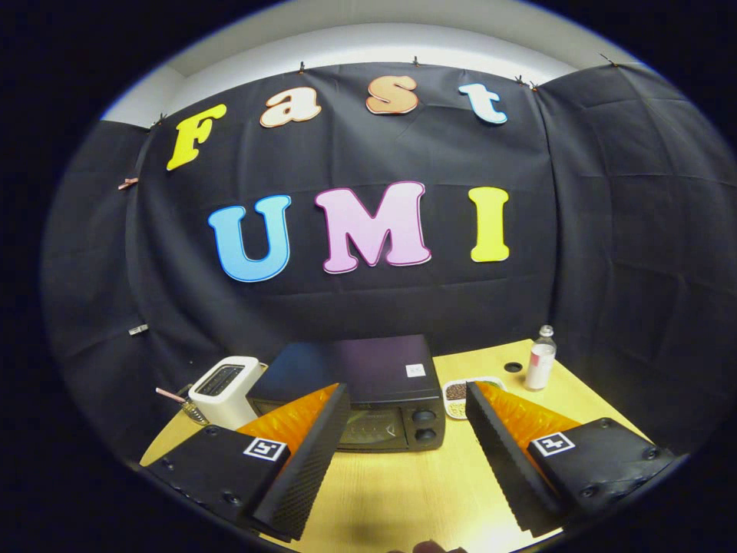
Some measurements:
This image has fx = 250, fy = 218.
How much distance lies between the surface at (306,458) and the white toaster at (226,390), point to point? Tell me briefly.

Roughly 47.3 centimetres.

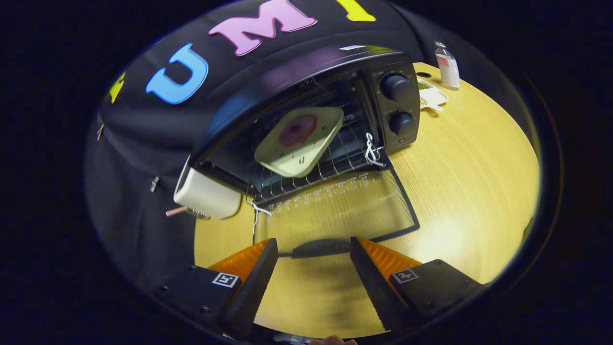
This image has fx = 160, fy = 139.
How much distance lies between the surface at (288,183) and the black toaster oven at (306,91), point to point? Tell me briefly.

Roughly 18.0 centimetres.

